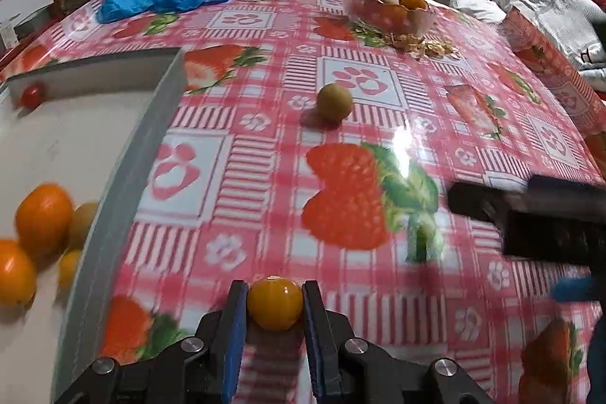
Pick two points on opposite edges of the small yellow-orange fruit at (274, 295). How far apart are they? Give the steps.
Physical size ≈ 2.2 cm
Edge pixels: (274, 275), (274, 331)
Size in pixels = 331 − 275 = 56 px
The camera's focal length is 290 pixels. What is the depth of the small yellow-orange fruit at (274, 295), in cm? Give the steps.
Distance = focal length × physical size / size in pixels = 290 × 2.2 / 56 = 11.4 cm
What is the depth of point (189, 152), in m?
0.176
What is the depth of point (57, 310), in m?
0.115
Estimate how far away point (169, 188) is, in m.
0.161
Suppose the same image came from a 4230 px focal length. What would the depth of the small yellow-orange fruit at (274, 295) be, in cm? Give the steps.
Distance = focal length × physical size / size in pixels = 4230 × 2.2 / 56 = 166.2 cm
